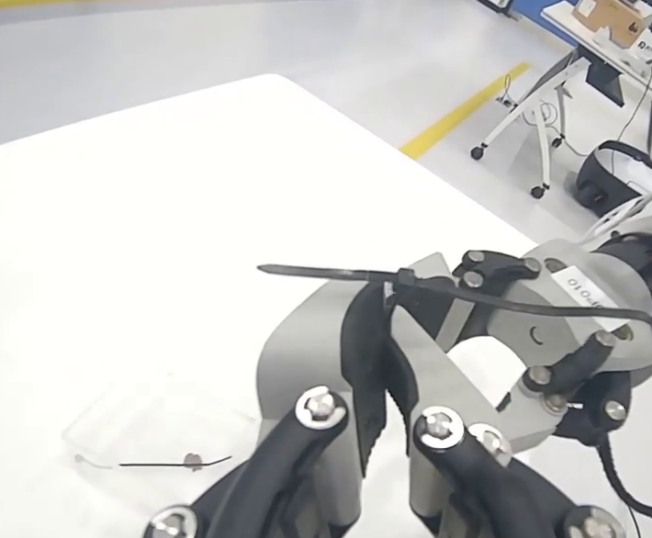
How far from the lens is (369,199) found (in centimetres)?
61.5

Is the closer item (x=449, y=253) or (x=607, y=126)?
(x=449, y=253)

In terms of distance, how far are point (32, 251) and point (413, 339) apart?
0.383 meters

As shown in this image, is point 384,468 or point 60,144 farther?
point 60,144

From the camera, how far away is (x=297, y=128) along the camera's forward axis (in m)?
0.681

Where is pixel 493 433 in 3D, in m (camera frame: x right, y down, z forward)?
(0.034, 0.033, 0.083)

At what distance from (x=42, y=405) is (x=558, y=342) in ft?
1.058

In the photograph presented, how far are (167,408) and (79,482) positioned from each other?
0.071m

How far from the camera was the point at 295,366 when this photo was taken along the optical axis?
0.096 m

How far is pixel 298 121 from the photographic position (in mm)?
696

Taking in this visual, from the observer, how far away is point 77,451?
29.1 cm

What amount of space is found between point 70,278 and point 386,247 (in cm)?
33.4

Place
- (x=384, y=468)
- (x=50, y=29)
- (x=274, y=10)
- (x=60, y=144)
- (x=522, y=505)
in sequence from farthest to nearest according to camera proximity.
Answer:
(x=274, y=10) → (x=50, y=29) → (x=60, y=144) → (x=384, y=468) → (x=522, y=505)

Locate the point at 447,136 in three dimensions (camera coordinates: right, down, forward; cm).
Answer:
(71.0, -77.5, 256.6)

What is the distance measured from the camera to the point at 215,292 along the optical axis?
0.420 metres

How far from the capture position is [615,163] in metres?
2.306

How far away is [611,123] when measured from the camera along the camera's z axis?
3812 millimetres
